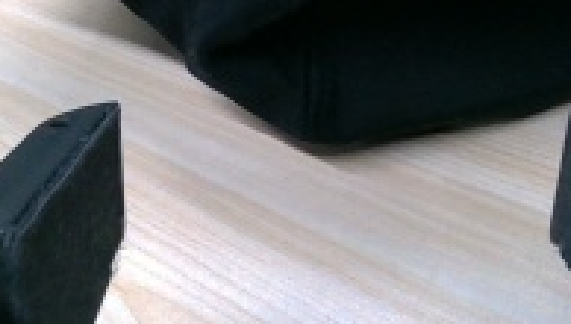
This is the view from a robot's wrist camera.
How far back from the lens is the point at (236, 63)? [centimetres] 16.8
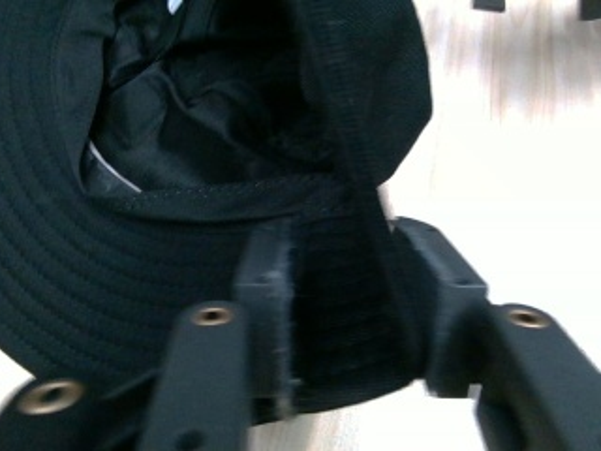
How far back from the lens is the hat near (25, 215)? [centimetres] 17.9
